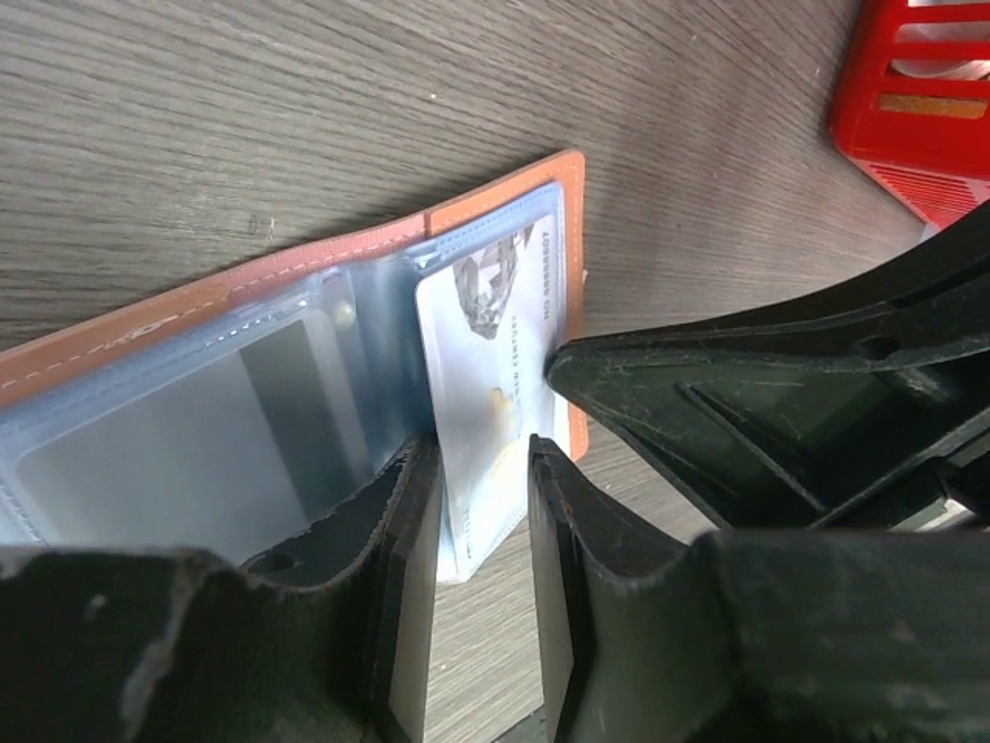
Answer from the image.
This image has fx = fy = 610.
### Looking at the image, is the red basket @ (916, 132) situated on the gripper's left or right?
Right.

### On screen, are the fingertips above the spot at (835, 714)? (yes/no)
Yes.

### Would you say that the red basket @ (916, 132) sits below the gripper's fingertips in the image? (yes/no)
No.

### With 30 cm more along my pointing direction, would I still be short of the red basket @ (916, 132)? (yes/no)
No.

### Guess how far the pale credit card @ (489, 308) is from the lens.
14.3 cm.

